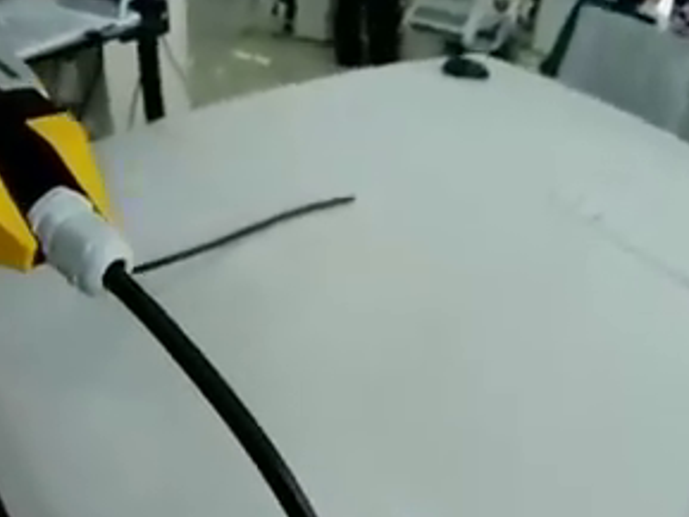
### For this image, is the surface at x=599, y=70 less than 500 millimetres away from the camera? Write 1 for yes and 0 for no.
0

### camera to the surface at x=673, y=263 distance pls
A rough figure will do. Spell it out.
four hundred eighty-three millimetres

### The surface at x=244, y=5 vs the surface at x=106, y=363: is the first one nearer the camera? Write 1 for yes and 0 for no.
0

